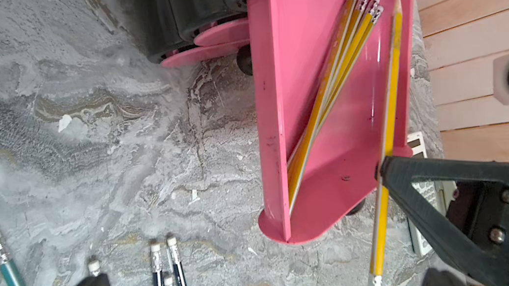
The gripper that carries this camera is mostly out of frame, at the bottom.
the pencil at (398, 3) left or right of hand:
right
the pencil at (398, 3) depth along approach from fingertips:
22 centimeters
